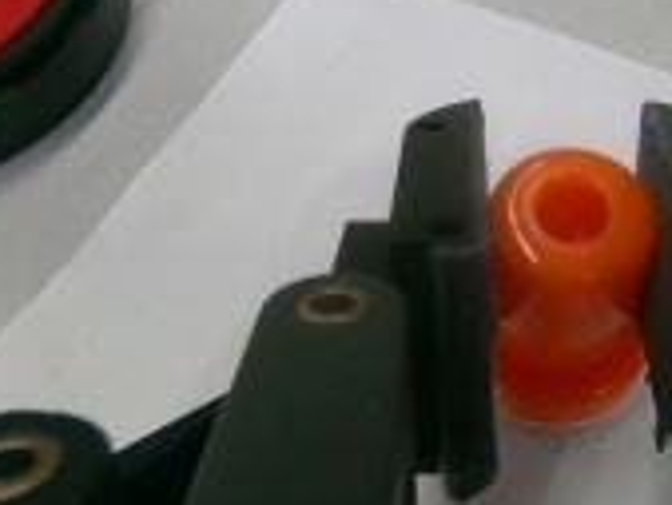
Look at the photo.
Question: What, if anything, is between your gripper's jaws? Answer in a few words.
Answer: a shiny orange object

Question: What depth does the camera see the small orange stamp at x=566, y=280 at? Tell me briefly.
Answer: Maybe 92 mm.

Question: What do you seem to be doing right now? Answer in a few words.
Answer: grasping an object

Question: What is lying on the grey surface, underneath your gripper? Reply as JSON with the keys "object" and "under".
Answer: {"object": "white sheet of paper", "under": "gripper"}

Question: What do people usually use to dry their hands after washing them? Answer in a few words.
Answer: a towel

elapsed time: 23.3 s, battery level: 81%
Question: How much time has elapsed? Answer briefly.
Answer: 23.3 s

